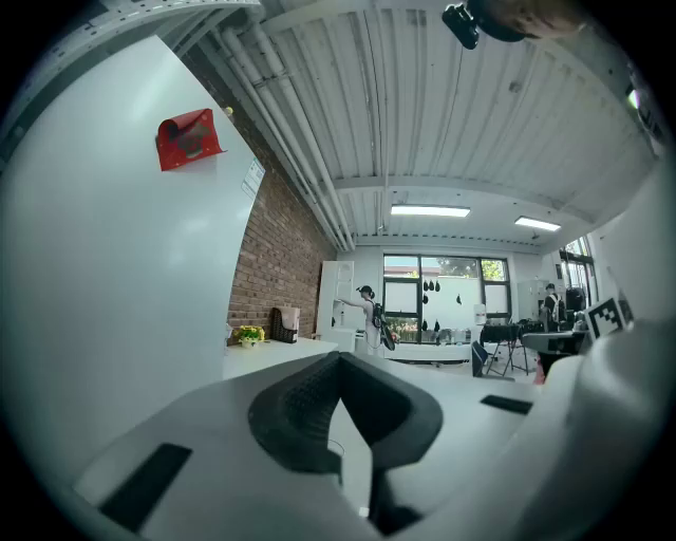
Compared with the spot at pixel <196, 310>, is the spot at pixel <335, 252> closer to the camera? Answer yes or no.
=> no
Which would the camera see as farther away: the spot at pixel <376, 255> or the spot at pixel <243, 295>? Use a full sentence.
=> In terms of distance to the camera, between the spot at pixel <376, 255> and the spot at pixel <243, 295> the larger belongs to the spot at pixel <376, 255>.
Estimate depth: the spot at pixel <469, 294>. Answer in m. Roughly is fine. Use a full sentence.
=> In this image, the depth of the spot at pixel <469, 294> is roughly 3.4 metres.
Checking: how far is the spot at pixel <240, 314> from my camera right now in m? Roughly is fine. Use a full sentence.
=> Measured from the camera, the spot at pixel <240, 314> is 1.1 metres away.
